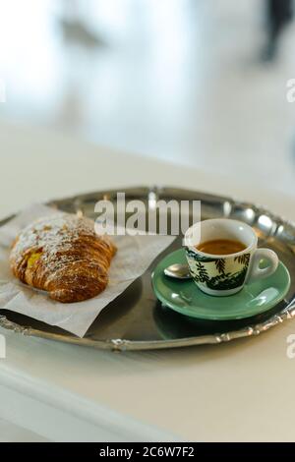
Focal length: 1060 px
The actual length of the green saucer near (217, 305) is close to 12 cm.
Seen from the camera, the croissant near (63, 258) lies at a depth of 100 cm.
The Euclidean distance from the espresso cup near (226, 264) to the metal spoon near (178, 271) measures 7 cm.
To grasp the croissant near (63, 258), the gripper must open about 8 cm.
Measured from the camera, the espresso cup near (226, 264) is 96 cm away.
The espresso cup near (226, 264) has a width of 7 cm.
